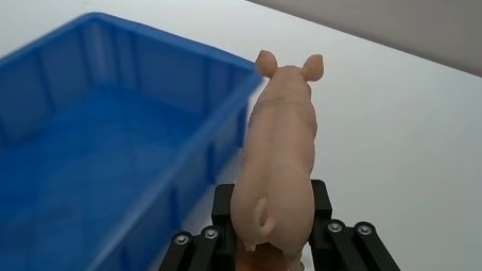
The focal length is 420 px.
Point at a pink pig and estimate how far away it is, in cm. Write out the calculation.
Location: (277, 142)
Edges: (243, 154), (313, 160)
Span in the image = sqrt((313 - 243)**2 + (160 - 154)**2) = 70 px
True span ~ 2.7 cm
Distance = focal length * true span / span in the image = 420 * 2.7 / 70 = 16.2 cm
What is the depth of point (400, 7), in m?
0.494
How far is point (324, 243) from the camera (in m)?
0.147
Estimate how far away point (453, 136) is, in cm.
39.5
